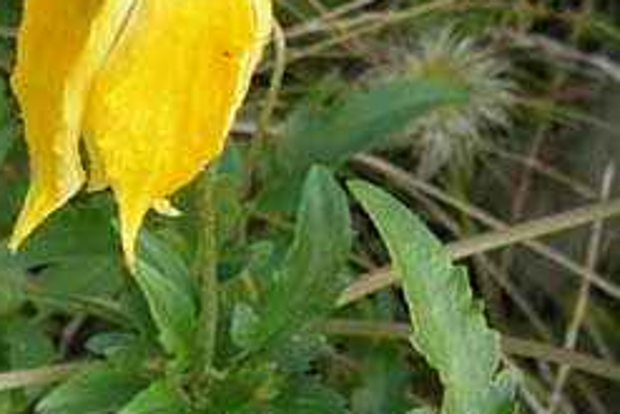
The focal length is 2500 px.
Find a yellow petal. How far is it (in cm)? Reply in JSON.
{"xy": [176, 69], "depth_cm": 26.4}
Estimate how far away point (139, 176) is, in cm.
27.0
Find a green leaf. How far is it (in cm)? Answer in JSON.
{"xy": [448, 352], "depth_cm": 29.1}
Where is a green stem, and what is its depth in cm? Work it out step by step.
Pixel: (207, 274)
Endpoints: (197, 382), (207, 169)
Span in pixels = √((207 - 197)² + (382 - 169)²) = 213 px
True span ≈ 2.5 cm
Distance from the camera = focal length × true span / span in pixels = 2500 × 2.5 / 213 = 29.3 cm
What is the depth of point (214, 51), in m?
0.265
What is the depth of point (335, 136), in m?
0.353
